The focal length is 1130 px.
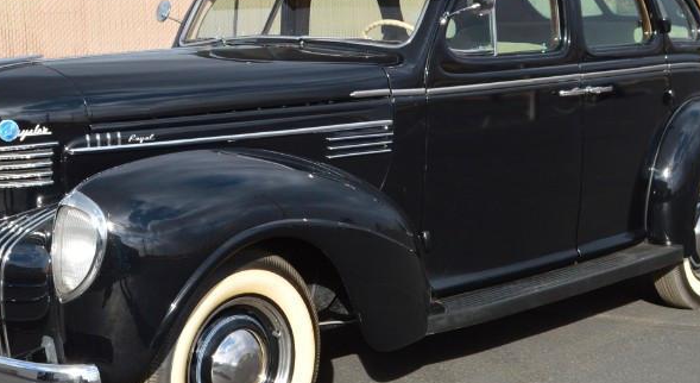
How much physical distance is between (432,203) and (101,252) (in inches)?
66.2

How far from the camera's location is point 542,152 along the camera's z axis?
16.9ft

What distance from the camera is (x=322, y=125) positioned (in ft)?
14.4

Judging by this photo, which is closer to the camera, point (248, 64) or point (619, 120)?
point (248, 64)

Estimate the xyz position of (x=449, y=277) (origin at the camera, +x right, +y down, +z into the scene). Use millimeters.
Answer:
(425, 366, 4808)

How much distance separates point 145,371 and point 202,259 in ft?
1.28

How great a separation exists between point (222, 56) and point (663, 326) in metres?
2.64

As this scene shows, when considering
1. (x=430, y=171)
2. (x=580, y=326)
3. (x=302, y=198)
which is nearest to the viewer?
(x=302, y=198)

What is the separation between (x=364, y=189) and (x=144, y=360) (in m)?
1.17

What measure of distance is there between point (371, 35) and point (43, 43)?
15195mm

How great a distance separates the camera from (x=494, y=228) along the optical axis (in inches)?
196

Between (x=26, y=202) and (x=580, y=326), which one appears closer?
(x=26, y=202)

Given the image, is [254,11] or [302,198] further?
[254,11]

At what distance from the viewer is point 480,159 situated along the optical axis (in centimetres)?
488

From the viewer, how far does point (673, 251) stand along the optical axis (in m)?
5.65

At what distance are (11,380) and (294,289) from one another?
1.01 m

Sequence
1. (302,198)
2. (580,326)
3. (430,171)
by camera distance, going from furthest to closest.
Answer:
(580,326), (430,171), (302,198)

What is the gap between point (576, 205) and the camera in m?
5.37

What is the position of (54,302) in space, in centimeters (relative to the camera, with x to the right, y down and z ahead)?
(-95, 36, 361)

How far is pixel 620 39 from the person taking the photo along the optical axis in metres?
5.66

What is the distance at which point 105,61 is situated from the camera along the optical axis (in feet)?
14.6

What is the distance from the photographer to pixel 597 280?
5.21 meters

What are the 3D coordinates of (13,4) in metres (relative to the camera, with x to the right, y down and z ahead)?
(-5.56, -3.09, 18.51)
